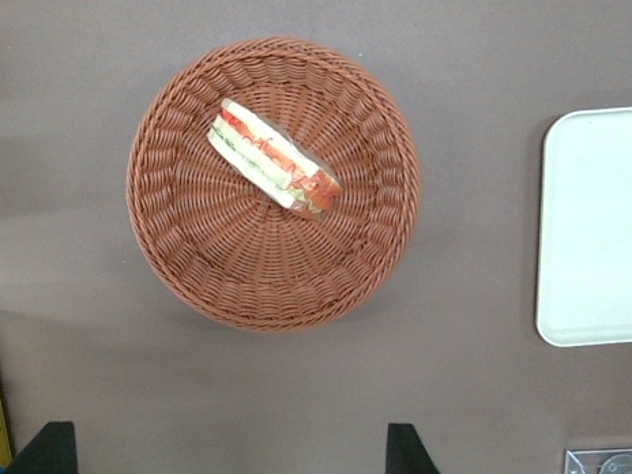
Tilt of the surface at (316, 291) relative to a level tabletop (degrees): 48
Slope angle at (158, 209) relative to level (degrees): 57
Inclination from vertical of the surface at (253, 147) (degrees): 41
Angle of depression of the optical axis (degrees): 78
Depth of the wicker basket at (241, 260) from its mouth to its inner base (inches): 1.8
